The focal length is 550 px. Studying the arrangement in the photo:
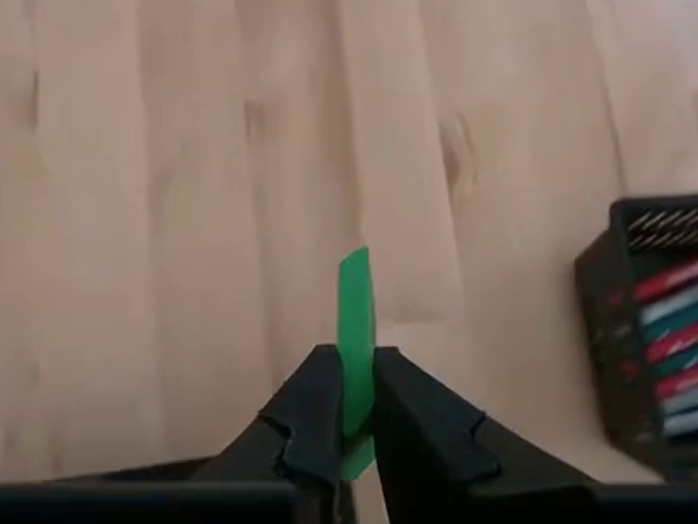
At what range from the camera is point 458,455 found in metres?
0.066

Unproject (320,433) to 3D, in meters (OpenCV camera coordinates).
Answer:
(-0.004, 0.022, 0.070)

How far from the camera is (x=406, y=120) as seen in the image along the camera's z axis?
0.267 m

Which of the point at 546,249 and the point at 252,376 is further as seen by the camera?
the point at 546,249

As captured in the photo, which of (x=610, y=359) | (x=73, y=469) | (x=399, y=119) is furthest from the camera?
(x=399, y=119)

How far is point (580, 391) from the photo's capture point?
0.255 metres

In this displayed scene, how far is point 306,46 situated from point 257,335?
14.0 cm

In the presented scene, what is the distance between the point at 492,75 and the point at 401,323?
0.134 m

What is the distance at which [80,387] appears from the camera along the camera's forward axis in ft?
0.706

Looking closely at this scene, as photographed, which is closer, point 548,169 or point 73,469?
point 73,469

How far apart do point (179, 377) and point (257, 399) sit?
3.4cm

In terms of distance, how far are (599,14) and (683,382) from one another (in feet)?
0.625

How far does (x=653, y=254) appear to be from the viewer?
0.880 ft

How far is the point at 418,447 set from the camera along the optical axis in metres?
0.076

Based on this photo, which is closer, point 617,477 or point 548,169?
point 617,477

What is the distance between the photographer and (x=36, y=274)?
0.221 meters

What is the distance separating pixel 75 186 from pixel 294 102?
0.348 feet

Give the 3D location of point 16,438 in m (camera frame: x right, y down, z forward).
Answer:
(-0.133, 0.071, 0.207)

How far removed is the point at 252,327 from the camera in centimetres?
23.3

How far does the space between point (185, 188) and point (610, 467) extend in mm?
227

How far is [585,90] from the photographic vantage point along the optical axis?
0.288 meters

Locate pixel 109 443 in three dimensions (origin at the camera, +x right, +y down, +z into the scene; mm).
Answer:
(-97, 74, 213)

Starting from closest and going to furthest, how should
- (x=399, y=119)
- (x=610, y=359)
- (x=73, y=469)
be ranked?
(x=73, y=469)
(x=610, y=359)
(x=399, y=119)
